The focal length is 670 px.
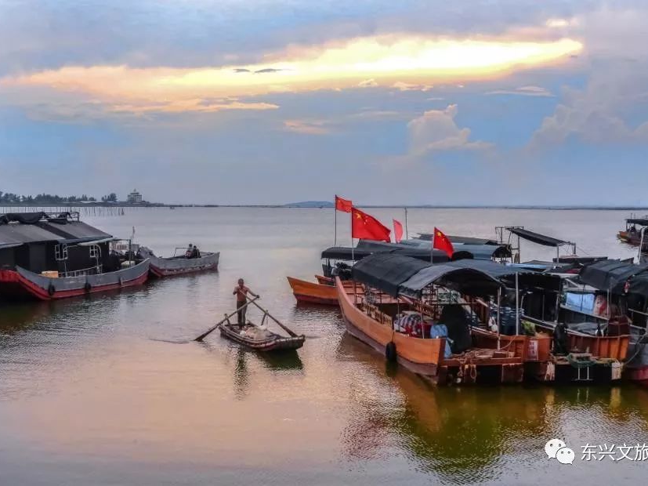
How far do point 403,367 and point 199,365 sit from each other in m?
5.50

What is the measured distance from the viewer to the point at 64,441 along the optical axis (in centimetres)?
1239

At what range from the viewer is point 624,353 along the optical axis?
1565 centimetres

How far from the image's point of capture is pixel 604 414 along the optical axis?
14.0 m

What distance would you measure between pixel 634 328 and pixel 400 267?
652cm

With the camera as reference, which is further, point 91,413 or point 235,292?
point 235,292

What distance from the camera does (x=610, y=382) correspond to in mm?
15691

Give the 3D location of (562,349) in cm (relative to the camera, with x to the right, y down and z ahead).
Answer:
(587, 262, 1628)

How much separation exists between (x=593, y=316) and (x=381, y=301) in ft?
21.6

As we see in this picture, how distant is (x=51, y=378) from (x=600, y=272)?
14.8 metres

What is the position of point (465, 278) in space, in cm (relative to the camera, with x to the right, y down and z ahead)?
(352, 89, 1656)

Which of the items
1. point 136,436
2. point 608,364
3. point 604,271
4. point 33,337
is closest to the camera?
point 136,436

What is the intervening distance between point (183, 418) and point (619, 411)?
30.3ft

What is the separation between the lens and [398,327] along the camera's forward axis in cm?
1792

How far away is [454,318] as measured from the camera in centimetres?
1630

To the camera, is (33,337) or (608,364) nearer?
(608,364)

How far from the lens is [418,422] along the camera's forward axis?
13.5 m

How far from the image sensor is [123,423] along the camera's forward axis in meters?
13.4

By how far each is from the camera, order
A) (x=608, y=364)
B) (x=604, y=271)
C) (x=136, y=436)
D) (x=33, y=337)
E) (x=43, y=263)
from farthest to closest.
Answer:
1. (x=43, y=263)
2. (x=33, y=337)
3. (x=604, y=271)
4. (x=608, y=364)
5. (x=136, y=436)

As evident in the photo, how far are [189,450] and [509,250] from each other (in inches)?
840

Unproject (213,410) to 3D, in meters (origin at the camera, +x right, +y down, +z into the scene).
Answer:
(-2.36, 3.58, 14.31)

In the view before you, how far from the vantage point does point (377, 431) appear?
1302cm
